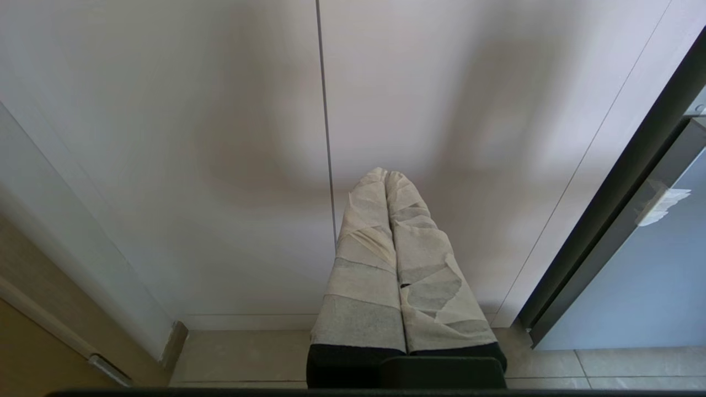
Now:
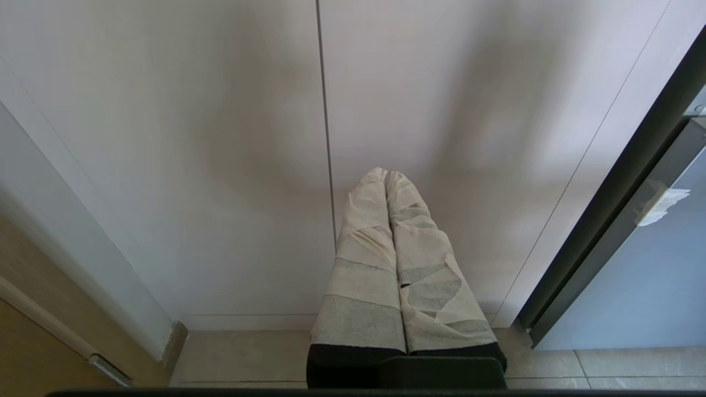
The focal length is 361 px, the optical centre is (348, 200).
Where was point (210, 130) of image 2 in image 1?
[209, 130]
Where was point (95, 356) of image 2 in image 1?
[94, 356]
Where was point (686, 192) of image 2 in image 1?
[687, 192]
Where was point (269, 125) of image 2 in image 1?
[269, 126]
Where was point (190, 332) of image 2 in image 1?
[190, 332]
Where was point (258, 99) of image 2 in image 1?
[257, 100]
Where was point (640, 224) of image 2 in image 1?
[640, 224]
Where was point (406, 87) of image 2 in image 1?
[406, 88]
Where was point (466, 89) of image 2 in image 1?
[466, 89]
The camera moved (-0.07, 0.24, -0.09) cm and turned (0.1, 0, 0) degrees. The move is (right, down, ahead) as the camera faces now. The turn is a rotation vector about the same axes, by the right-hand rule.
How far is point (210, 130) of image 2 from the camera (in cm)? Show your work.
Same point in image 1: (209, 130)
Lens distortion: small
Corrected for the turn = (209, 130) rotated by (-0.1, 0, 0) degrees = (209, 131)
Shift in x = 209 - 210 = -1 px, too small to triangulate
Depth ≈ 58.7 cm
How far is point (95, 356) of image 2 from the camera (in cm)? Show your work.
Same point in image 1: (94, 356)
Lens distortion: small
Corrected for the turn = (94, 356) rotated by (-0.1, 0, 0) degrees = (94, 357)
Shift in x = 94 - 95 = -1 px, too small to triangulate
Depth ≈ 71.3 cm
